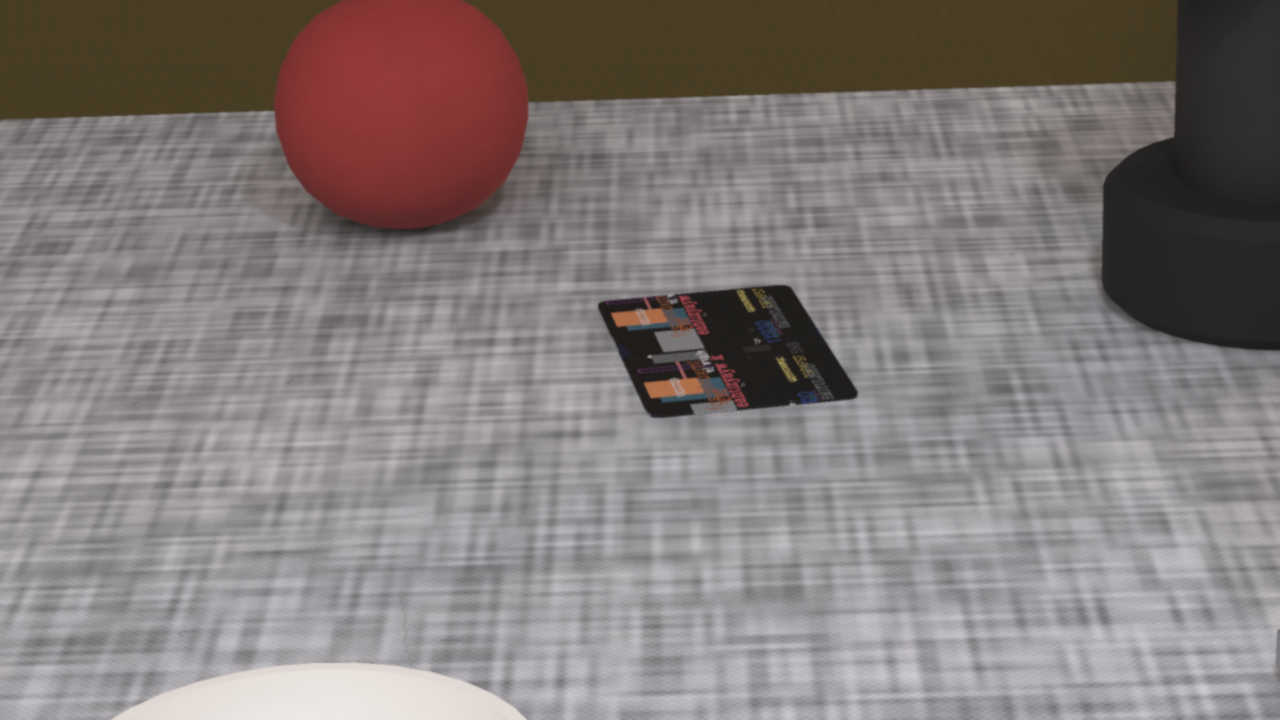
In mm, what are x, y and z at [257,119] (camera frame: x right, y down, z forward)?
(-126, -79, 1047)

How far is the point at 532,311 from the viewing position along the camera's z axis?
867mm

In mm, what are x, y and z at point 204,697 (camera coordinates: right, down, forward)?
(-85, 66, 620)

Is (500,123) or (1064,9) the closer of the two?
(500,123)

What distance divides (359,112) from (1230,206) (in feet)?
0.808

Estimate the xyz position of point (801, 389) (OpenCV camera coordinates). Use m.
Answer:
(0.041, 0.007, 0.804)

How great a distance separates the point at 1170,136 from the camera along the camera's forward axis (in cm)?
99.4

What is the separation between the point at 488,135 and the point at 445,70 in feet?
0.076

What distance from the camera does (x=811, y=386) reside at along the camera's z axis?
80.5cm

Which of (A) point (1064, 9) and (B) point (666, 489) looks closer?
(B) point (666, 489)

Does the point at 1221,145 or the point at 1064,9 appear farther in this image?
the point at 1064,9

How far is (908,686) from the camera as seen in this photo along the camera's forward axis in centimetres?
65.1

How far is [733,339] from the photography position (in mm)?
839

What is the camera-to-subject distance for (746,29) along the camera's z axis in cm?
135.1

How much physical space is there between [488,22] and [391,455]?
193 mm

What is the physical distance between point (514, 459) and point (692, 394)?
5.7cm

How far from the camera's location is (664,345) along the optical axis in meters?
0.836

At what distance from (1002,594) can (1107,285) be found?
0.596 feet

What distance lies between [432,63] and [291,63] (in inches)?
1.77

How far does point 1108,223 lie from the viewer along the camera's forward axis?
0.844 meters

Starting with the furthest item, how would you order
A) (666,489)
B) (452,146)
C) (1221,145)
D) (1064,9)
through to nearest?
1. (1064,9)
2. (452,146)
3. (1221,145)
4. (666,489)

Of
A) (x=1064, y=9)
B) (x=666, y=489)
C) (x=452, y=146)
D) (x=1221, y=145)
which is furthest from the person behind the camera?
(x=1064, y=9)

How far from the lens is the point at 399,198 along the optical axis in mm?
908
